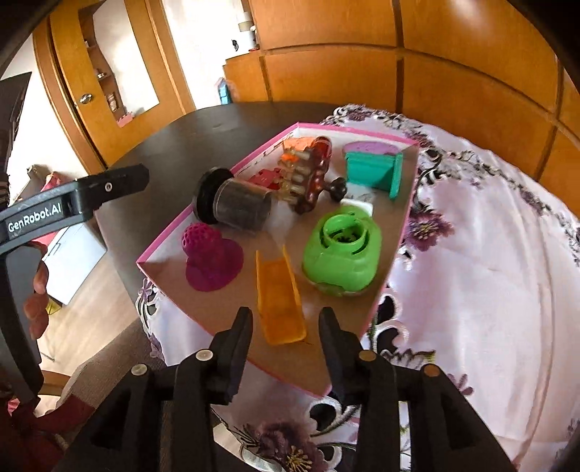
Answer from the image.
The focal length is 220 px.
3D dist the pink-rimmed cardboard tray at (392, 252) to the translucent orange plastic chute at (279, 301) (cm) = 8.6
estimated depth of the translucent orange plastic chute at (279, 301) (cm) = 14.4
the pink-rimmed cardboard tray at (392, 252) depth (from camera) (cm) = 14.5
